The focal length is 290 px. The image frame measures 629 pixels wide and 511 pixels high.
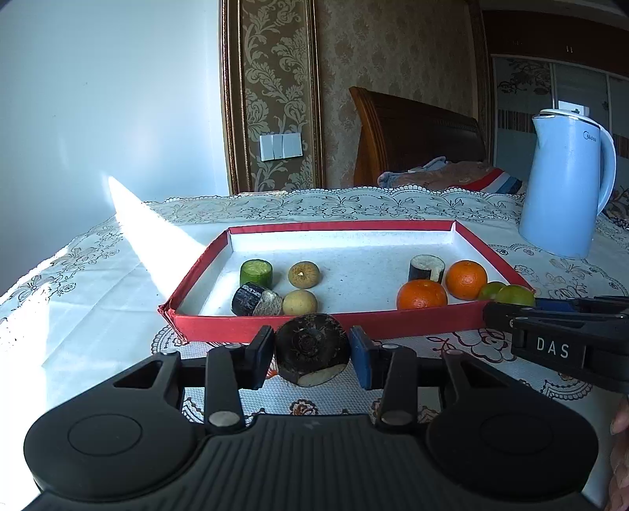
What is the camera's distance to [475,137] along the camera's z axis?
2.072 meters

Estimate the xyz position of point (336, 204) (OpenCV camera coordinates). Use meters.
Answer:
(0.051, -0.114, 0.573)

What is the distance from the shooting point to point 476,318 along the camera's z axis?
0.212 meters

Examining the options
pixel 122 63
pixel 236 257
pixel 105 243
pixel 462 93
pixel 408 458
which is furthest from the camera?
pixel 462 93

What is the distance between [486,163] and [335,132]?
4.302 ft

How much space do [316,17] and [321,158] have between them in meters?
0.635

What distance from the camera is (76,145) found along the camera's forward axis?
23.25 inches

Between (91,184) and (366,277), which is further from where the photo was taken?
(91,184)

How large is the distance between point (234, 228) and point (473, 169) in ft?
5.465

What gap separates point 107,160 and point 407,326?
2.887 feet

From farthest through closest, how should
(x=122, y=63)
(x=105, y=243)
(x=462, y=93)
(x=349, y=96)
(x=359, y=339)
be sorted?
(x=462, y=93)
(x=349, y=96)
(x=122, y=63)
(x=105, y=243)
(x=359, y=339)

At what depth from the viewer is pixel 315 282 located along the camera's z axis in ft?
0.956

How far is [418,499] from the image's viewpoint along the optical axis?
0.036 meters

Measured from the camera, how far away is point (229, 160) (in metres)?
0.851

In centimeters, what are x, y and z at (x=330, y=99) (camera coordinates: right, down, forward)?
(8.5, -68.3, 110.1)

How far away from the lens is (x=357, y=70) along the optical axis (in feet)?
3.756

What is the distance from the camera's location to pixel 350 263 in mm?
341

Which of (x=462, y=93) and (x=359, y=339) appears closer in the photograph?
(x=359, y=339)

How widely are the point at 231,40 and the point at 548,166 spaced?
90.2cm

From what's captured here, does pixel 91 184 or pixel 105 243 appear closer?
pixel 105 243

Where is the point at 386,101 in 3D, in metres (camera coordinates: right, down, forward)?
(0.369, -0.779, 1.243)

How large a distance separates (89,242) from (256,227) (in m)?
0.376

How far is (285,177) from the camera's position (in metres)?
1.024
